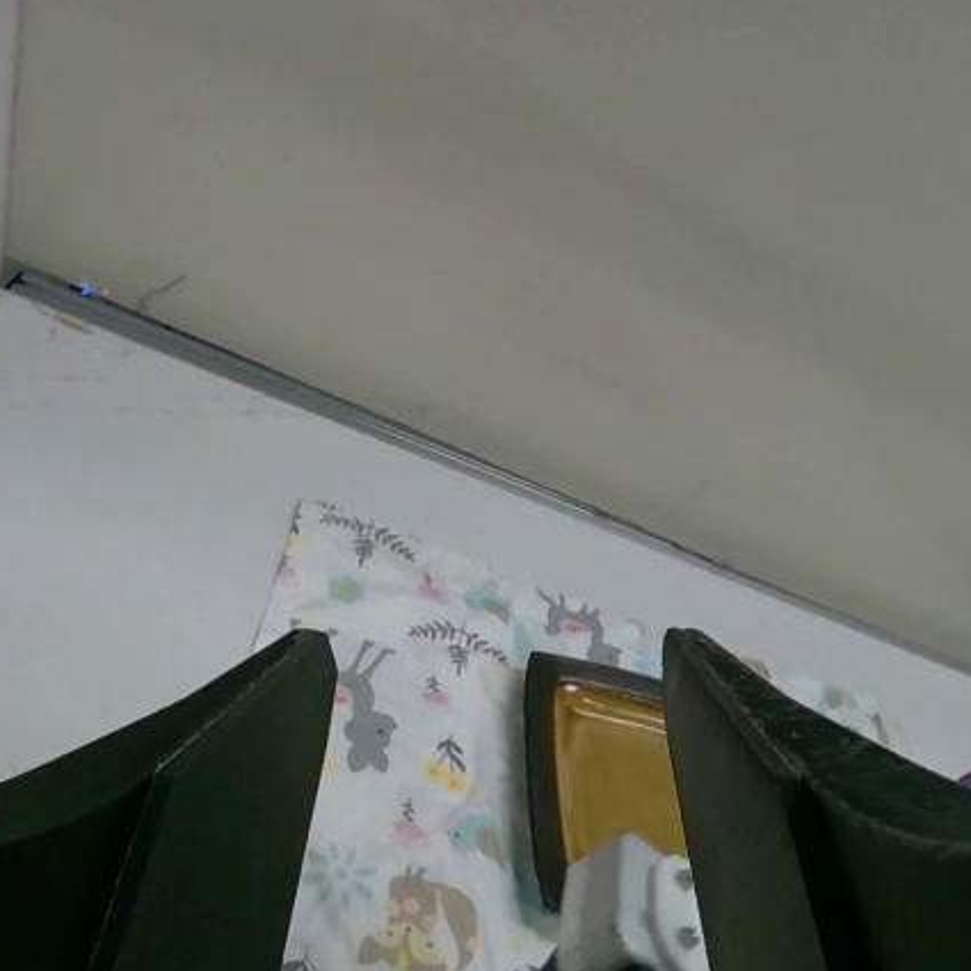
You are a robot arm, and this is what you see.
depth from camera for the cloth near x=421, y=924
Give it in mm. Return JSON.
Answer: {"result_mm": 474}
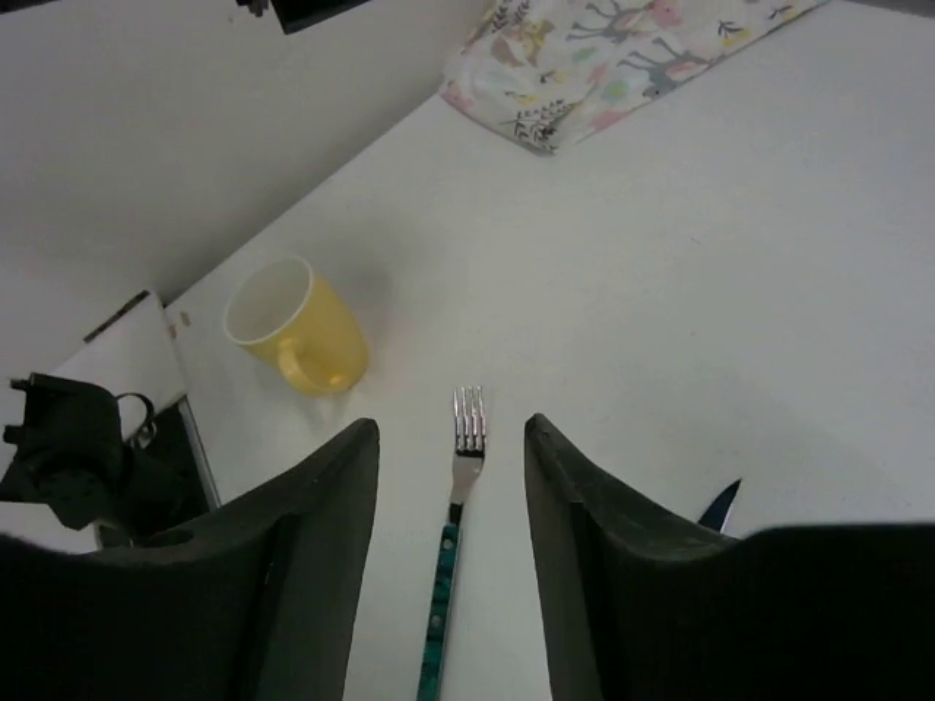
depth from camera for the yellow mug
Give it in mm. Return JSON.
Answer: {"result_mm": 439}
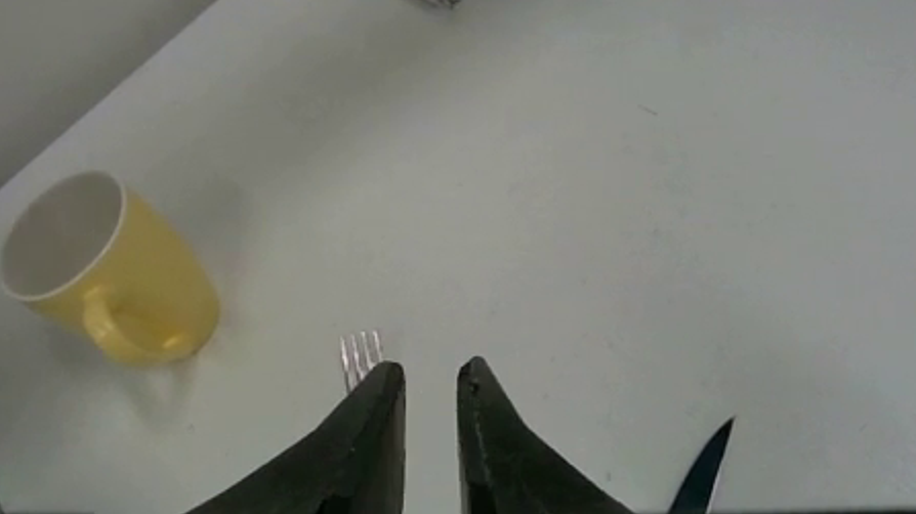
depth from camera for the yellow mug
Give it in mm. Return JSON.
Answer: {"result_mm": 402}
